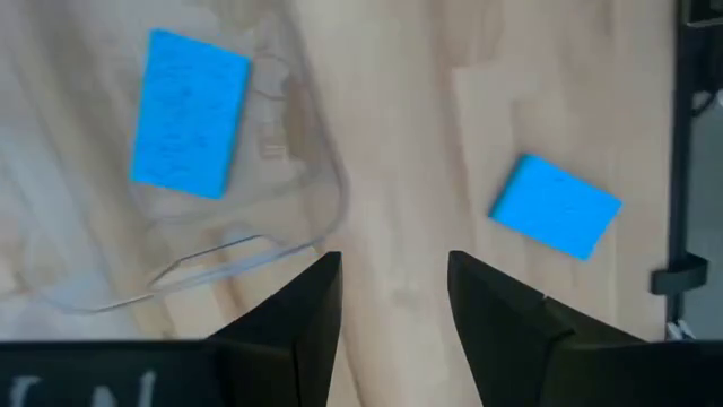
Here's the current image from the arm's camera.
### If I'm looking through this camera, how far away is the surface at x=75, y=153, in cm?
Looks like 26.3 cm.

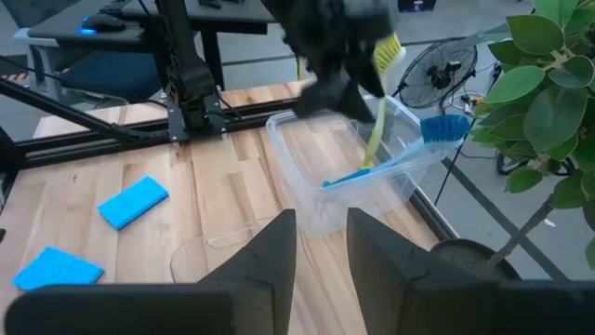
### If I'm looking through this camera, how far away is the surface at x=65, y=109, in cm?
Looks like 55.2 cm.

